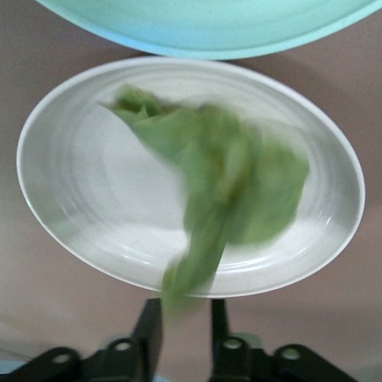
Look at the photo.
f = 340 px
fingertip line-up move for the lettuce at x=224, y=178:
Right: 19 mm, up: 65 mm.
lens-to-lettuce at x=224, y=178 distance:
176 mm.
